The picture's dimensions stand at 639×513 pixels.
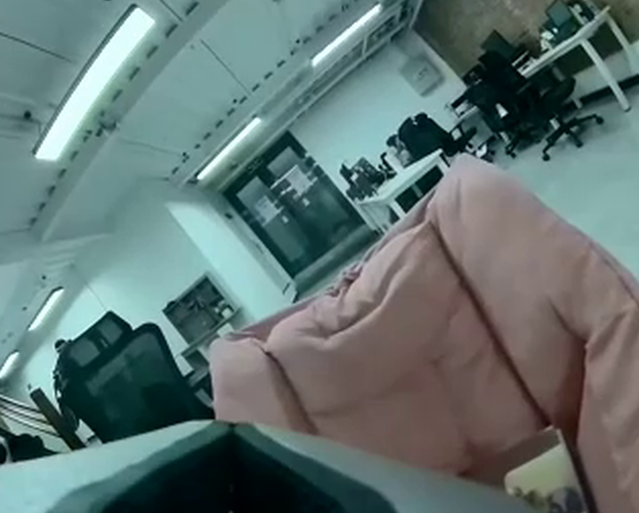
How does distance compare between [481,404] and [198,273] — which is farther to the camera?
[198,273]

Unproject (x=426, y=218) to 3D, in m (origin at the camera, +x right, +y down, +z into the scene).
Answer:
(0.193, -0.067, 0.566)

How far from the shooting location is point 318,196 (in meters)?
5.105

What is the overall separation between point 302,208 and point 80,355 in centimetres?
431.0

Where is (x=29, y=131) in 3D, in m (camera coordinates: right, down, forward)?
(-2.208, -1.074, 1.639)

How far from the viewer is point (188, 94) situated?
3020 mm

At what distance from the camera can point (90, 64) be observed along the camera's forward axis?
134.0cm

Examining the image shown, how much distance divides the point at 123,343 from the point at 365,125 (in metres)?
5.123

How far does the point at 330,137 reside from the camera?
5170mm

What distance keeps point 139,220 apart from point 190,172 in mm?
1144

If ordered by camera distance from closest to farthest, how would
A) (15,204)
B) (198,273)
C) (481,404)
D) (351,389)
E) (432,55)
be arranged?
(481,404), (351,389), (15,204), (198,273), (432,55)

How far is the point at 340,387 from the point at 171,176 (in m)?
4.636

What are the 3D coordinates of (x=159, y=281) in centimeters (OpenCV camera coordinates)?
(-212.9, 33.6, 372.1)

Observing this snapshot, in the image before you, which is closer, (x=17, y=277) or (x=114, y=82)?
(x=114, y=82)

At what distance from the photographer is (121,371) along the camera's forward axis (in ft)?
3.612

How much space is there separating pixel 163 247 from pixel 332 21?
158.14 inches

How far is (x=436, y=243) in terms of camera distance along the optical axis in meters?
0.543

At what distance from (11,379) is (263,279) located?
17.326ft

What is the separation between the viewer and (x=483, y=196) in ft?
1.535

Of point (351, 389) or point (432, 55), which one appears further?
point (432, 55)

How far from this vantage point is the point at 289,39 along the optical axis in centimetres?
362.3

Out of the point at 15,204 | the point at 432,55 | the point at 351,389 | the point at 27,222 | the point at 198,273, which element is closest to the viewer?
the point at 351,389

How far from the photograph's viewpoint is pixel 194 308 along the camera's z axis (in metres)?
3.760
